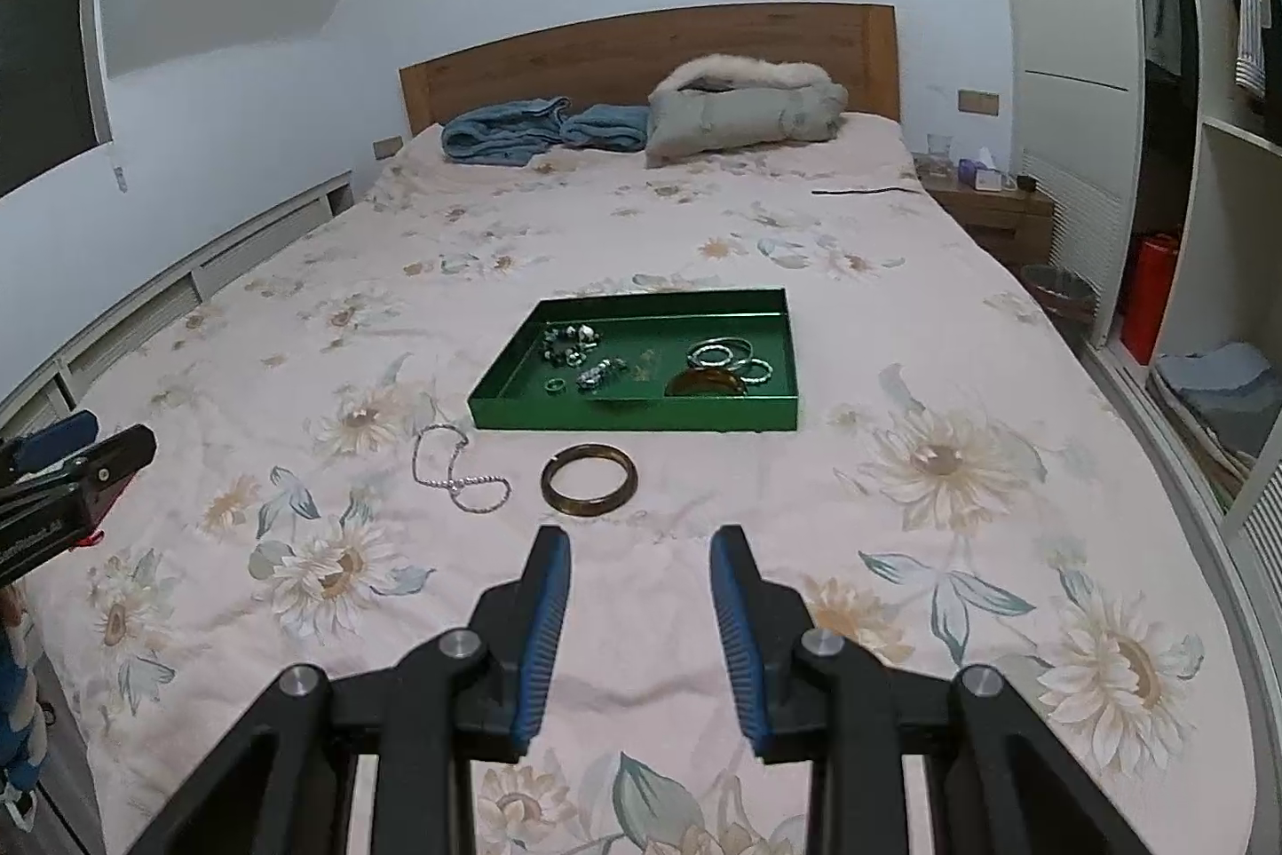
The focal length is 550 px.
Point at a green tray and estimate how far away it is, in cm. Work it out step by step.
Location: (650, 332)
Edges: (494, 360), (794, 360)
Span in pixels = 794 - 494 = 300 px
Real span ~ 30.9 cm
Depth = focal length * real span / span in pixels = 550 * 30.9 / 300 = 56.6 cm
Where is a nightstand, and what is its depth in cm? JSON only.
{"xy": [1010, 224], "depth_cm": 131.9}
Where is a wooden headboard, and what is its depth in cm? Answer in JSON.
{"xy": [611, 59], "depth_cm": 163.4}
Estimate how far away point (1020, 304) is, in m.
0.570
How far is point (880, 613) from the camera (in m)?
0.285
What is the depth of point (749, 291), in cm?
61.1
